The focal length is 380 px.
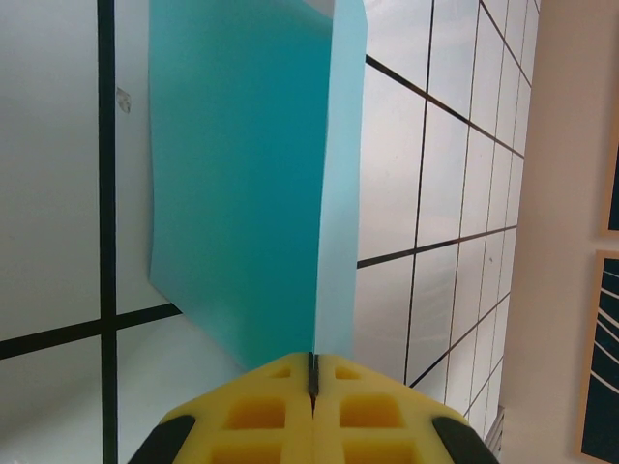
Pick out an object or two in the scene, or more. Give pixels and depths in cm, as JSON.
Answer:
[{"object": "tiled table", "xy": [58, 193], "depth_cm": 8.4}]

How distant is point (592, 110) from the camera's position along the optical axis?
0.559 meters

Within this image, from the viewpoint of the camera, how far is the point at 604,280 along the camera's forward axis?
0.564 metres

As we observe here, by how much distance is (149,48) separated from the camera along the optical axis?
0.319 feet

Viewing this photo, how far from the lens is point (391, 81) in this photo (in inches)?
7.99

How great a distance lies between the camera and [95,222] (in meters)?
0.091

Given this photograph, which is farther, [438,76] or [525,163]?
[525,163]

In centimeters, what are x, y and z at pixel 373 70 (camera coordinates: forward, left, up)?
(18.8, -3.3, 8.1)

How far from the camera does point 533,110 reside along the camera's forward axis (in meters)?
0.598

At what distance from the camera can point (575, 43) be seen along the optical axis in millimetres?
566

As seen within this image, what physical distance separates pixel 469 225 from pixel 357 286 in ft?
0.668

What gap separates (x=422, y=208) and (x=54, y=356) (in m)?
0.222

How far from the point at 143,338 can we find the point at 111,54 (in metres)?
0.073

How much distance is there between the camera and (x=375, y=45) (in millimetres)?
187

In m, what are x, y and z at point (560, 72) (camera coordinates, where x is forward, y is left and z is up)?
(0.578, -0.386, 0.248)

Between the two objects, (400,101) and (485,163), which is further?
(485,163)

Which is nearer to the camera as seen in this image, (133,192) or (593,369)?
(133,192)

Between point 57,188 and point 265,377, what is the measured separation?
61 mm
